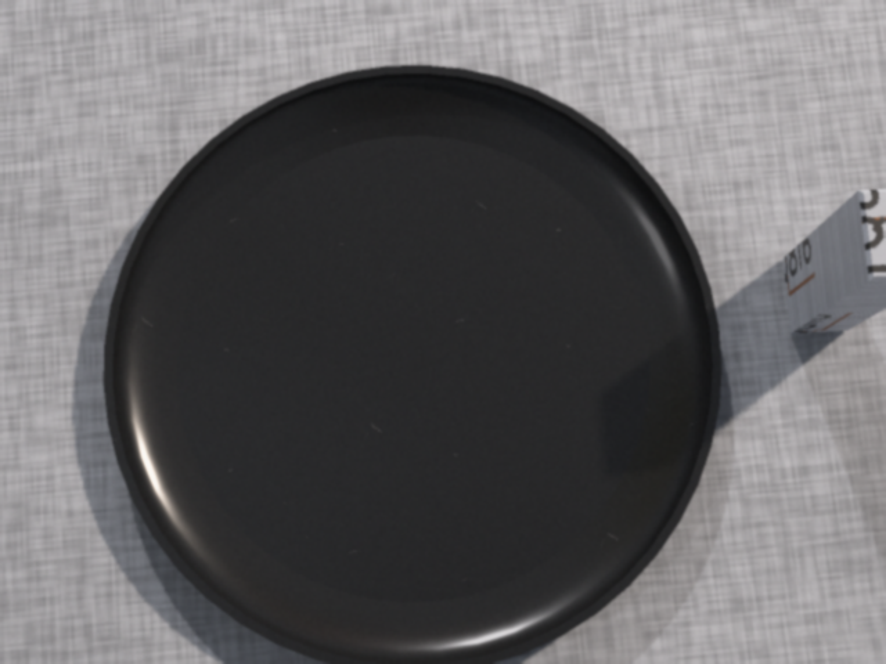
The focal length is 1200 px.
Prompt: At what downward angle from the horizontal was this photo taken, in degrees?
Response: 79

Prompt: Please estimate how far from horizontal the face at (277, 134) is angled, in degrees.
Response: 25

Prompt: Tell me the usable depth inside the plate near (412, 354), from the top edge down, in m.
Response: 0.008

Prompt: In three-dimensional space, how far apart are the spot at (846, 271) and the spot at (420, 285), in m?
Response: 0.101

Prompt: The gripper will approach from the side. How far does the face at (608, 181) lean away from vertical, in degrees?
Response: 67

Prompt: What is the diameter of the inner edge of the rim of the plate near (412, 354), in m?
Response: 0.143

